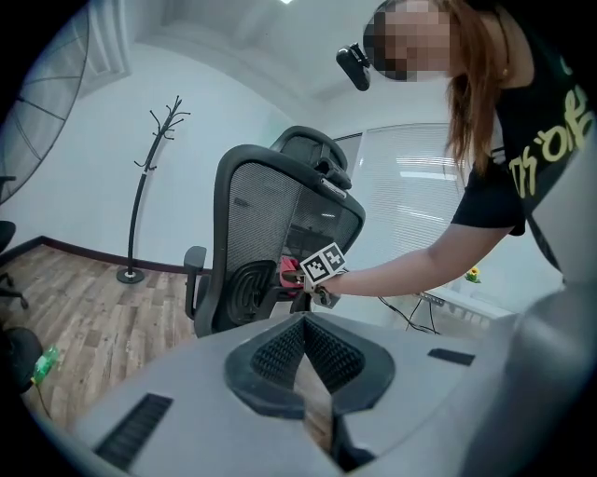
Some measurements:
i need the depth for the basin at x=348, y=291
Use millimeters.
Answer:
I can't spot any basin.
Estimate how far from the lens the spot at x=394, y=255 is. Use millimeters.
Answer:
1073 millimetres from the camera.
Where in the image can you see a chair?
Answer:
x=257, y=223
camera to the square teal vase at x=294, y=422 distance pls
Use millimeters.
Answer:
This photo doesn't show any square teal vase.
